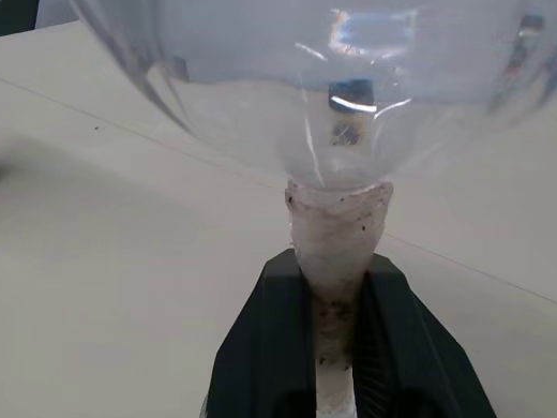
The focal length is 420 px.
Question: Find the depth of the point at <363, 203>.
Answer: 2.6 in.

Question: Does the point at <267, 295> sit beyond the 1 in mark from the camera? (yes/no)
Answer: Yes.

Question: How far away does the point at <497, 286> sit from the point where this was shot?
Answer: 7.1 in.

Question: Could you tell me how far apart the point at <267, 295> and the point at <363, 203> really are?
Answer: 0.9 in.

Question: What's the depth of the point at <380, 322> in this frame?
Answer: 2.7 in.

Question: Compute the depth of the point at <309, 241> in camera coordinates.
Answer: 2.8 in.

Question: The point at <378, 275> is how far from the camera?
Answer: 3.0 in.

